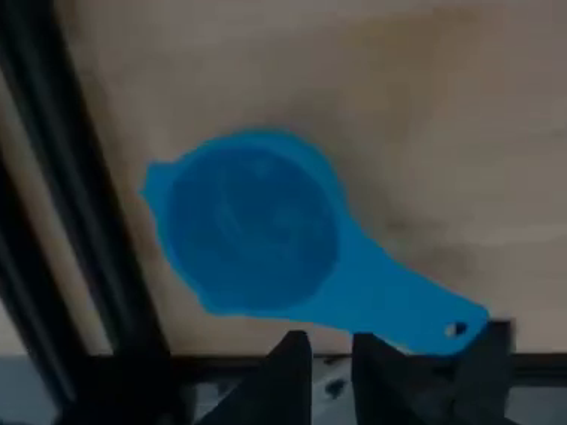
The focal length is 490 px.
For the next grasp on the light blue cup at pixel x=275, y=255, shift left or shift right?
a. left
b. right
a.
